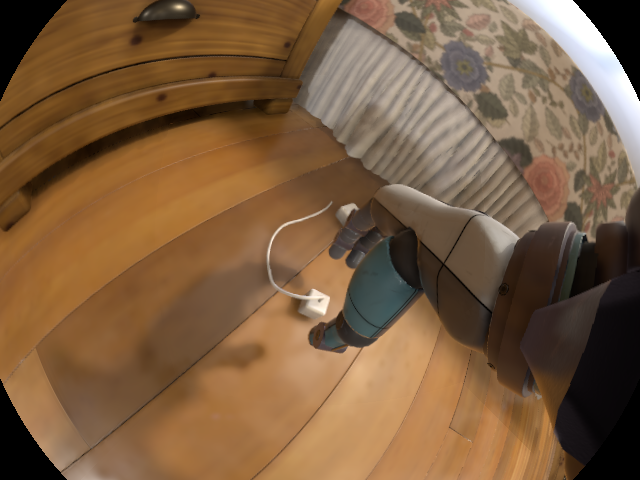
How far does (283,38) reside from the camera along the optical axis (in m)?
0.295

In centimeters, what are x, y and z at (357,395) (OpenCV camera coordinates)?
(5.0, 20.7, 22.4)

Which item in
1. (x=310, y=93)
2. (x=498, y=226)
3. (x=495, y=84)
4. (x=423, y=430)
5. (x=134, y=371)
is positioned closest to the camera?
(x=498, y=226)

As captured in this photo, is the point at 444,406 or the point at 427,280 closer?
the point at 427,280

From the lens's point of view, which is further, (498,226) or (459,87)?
(459,87)

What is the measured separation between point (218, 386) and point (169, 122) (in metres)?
0.497

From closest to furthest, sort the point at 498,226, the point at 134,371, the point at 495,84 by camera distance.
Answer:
the point at 498,226, the point at 134,371, the point at 495,84

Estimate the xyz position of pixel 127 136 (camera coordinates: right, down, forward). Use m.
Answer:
(-0.390, -0.210, 0.260)

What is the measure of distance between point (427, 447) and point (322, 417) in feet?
0.754

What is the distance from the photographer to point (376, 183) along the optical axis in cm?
52.4

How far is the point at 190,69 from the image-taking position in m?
0.229

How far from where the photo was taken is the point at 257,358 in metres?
0.205

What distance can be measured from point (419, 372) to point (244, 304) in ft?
0.990

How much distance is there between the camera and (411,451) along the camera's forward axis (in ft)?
0.619

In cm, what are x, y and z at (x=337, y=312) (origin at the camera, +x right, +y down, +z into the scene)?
(2.4, 10.1, 28.2)

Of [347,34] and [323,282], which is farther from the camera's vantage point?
[347,34]

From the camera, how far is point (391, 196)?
12.4cm

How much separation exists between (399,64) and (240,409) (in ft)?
2.277

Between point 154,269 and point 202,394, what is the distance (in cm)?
15.5

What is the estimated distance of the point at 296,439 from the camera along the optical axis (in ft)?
0.537

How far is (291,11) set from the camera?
23.6 cm

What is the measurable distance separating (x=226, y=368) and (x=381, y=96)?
1.947 ft

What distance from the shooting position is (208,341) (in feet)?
0.625
